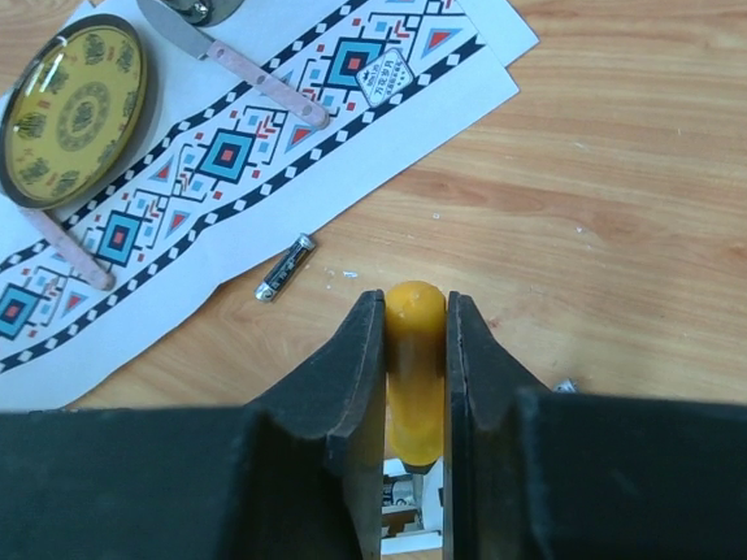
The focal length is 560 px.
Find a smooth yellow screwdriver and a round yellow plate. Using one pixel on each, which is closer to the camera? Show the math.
Smooth yellow screwdriver: pixel (412, 300), depth ≈ 12.9 cm
Round yellow plate: pixel (75, 101), depth ≈ 41.3 cm
Comparison: 12.9 < 41.3
Closer: smooth yellow screwdriver
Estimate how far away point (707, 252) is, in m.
0.221
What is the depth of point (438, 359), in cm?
12.8
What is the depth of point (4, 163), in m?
0.411
